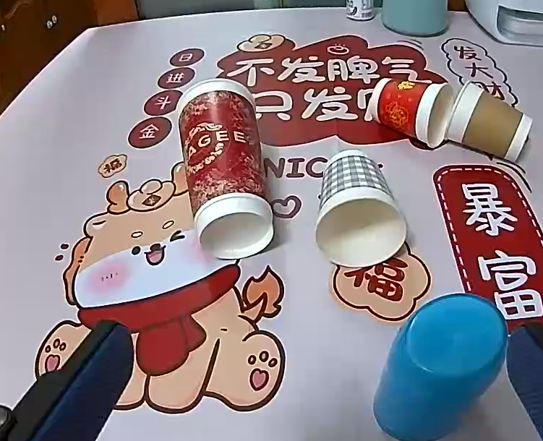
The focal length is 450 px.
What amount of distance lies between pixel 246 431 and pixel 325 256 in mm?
153

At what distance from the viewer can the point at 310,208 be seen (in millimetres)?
416

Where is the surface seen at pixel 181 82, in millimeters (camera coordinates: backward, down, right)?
(-608, -195, -131)

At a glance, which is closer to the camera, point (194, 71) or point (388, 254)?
point (388, 254)

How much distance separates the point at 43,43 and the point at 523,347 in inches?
83.23

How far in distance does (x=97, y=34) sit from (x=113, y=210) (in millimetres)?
544

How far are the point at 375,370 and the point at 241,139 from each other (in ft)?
0.73

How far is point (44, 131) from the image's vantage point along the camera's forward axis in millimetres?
564

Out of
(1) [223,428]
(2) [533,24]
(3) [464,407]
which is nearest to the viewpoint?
(3) [464,407]

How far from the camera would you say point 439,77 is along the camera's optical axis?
1.858 feet

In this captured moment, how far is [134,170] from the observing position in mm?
480

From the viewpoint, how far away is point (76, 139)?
53.7 cm

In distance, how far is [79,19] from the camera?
198.3cm

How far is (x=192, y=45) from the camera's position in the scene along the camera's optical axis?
2.282 ft

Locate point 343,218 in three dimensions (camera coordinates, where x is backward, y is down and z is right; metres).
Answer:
(-0.338, -0.001, 0.055)

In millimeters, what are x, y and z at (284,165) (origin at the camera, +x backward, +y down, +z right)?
(-462, -58, 13)

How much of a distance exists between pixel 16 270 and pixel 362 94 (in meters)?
0.46

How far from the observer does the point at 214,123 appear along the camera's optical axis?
39.3 cm

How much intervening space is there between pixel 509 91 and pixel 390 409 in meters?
0.48

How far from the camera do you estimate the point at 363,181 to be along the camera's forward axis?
13.39 inches

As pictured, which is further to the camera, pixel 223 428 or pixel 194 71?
pixel 194 71

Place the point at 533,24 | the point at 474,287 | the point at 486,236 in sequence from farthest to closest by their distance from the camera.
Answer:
the point at 533,24 > the point at 486,236 > the point at 474,287
